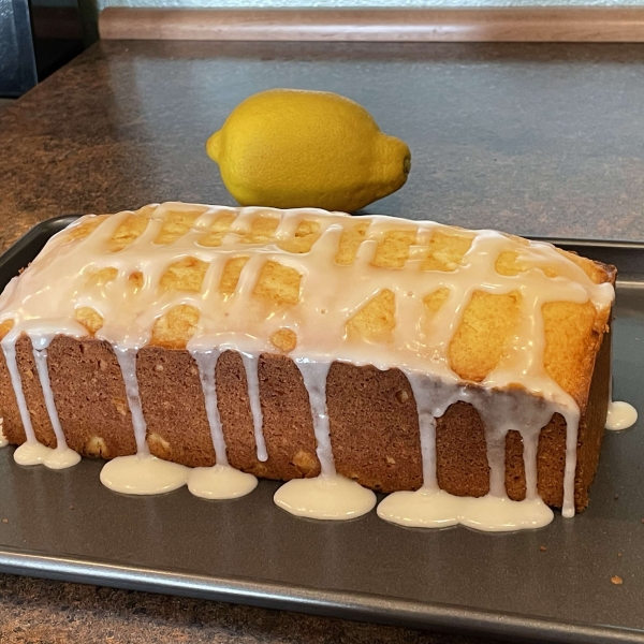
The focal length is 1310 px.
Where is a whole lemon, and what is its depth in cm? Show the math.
Pixel: (307, 151)
Endpoints: (208, 143), (408, 164)
Span in the image = sqrt((408 - 208)^2 + (164 - 143)^2) = 201 px
Real span: about 9.3 cm
Depth = focal length * real span / span in the image = 1310 * 9.3 / 201 = 60.6 cm
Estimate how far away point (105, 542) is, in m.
0.477
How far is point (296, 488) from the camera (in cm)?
49.7
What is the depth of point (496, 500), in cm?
48.3
